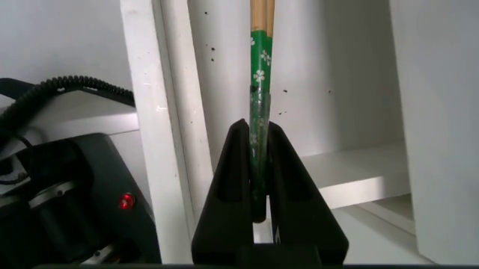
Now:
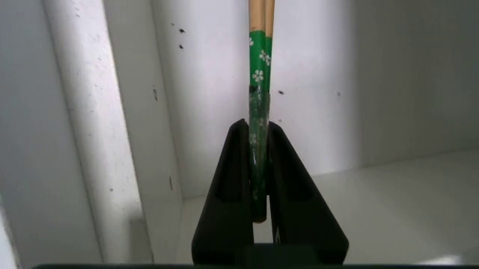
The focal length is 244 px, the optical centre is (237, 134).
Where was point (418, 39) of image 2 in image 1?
[375, 47]
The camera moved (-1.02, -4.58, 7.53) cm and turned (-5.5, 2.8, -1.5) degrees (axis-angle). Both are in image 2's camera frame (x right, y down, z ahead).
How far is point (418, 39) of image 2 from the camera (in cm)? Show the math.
Match in image 1: (375, 47)
Lens distortion: small
Without the rotation = (375, 47) rotated by (5.5, -2.8, 1.5) degrees = (367, 26)
Disparity in x = 367 - 418 = -51 px
Pixels from centre = 367 - 237 = 130 px
Depth = (focal length * move right - pixels from centre * move ahead) / disparity = (244 * (-1.02) - 130 * 7.53) / (-51) = (-248.88 - 978.9) / (-51) = -1227.78 / (-51) = 24.1 cm
